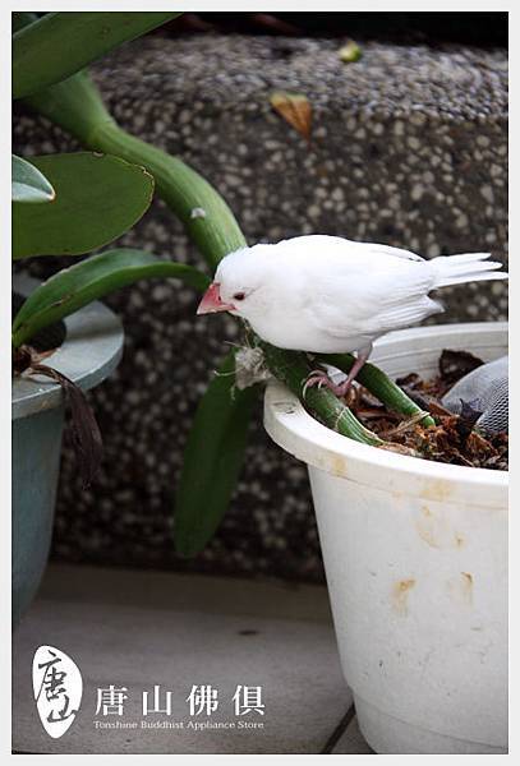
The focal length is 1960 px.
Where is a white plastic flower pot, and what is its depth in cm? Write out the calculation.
Pixel: (414, 568)
Edge pixels: (376, 346), (445, 752)
Size in the image = √((445 - 376)² + (752 - 346)²) = 412 px
True size ≈ 17.8 cm
Distance = focal length · true size / size in the image = 1960 · 17.8 / 412 = 84.7 cm
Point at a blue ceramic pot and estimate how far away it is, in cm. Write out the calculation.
Pixel: (45, 435)
Edge pixels: (14, 624), (88, 305)
Size in the image = √((88 - 14)² + (624 - 305)²) = 327 px
True size ≈ 16.1 cm
Distance = focal length · true size / size in the image = 1960 · 16.1 / 327 = 96.5 cm
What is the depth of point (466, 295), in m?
1.083
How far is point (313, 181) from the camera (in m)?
1.081
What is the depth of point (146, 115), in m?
1.092
